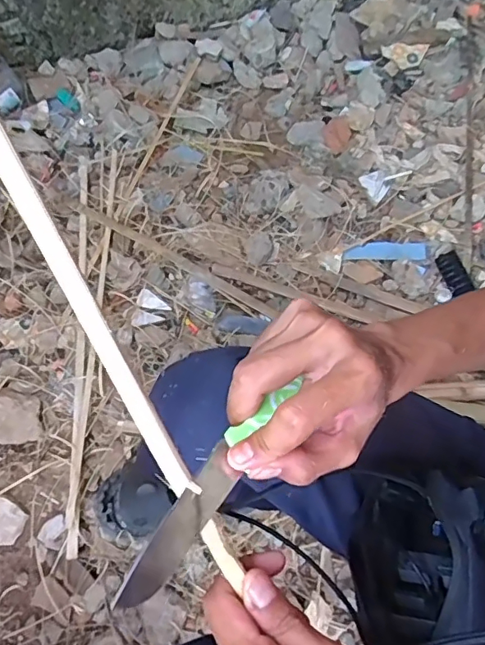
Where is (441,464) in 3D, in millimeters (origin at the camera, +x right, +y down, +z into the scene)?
(190, 135, 496)

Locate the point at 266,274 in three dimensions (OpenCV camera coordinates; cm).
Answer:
(5.2, -10.7, 114.8)

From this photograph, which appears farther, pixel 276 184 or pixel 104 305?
pixel 276 184

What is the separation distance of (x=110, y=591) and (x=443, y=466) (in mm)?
652

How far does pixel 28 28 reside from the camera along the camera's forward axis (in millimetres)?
1323

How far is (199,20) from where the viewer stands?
150.0 cm

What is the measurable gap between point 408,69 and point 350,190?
0.476 m

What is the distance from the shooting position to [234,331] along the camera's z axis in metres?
1.077

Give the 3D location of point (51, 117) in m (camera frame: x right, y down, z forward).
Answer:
(-0.495, -0.531, 1.346)

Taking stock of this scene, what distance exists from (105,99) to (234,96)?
0.345m

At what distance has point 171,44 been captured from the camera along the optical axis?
4.695ft

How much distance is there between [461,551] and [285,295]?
773 millimetres

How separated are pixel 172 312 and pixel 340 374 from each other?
2.848ft

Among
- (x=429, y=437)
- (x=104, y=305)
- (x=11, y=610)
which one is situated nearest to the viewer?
(x=429, y=437)

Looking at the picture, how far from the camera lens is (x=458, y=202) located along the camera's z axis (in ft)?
4.035

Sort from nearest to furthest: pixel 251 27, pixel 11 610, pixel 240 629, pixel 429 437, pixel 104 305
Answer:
pixel 240 629 < pixel 429 437 < pixel 11 610 < pixel 104 305 < pixel 251 27

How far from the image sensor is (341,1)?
5.164 feet

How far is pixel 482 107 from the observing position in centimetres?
139.5

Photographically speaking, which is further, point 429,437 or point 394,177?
point 394,177

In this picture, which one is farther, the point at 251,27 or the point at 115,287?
the point at 251,27

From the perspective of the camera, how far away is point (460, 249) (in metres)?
1.185

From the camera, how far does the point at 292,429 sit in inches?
9.98

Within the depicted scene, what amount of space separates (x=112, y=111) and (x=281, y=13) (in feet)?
1.942
